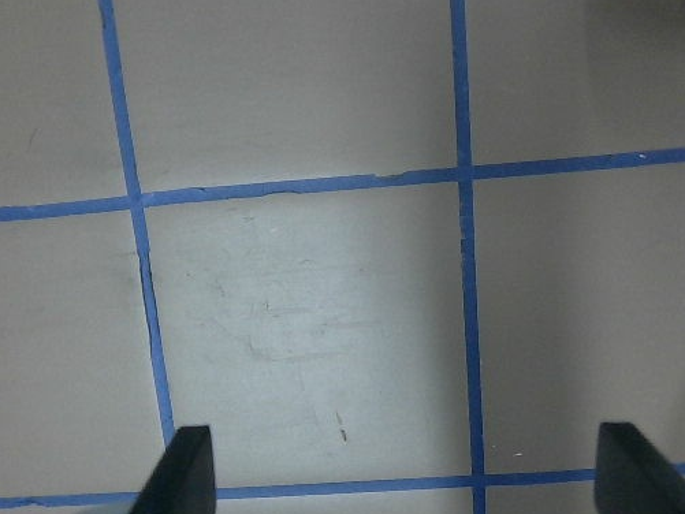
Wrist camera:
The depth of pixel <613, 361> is 46.8 cm.
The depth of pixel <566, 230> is 45.5 cm.
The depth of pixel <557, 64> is 43.7 cm.
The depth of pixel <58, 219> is 48.0 cm.
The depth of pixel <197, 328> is 48.7 cm.
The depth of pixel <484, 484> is 49.2 cm.
